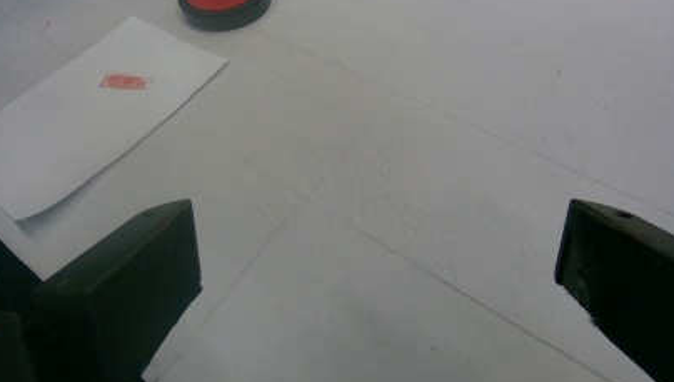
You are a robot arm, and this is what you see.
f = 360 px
Would you say the spot at pixel <12, 112> sits under 100 mm away from the camera?
1) Yes
2) No
2)
From the spot at pixel <361, 294>, how far is the spot at pixel <616, 309>?
1) 166 mm
2) 107 mm
2)
Estimate the distance that separates the spot at pixel <12, 112> and the spot at pixel <496, 221>.
1) 800 mm
2) 303 mm
3) 187 mm
4) 493 mm
2)
Along the viewing direction, how far away is the spot at pixel <496, 221>?
1) 282 mm
2) 180 mm
3) 441 mm
2)
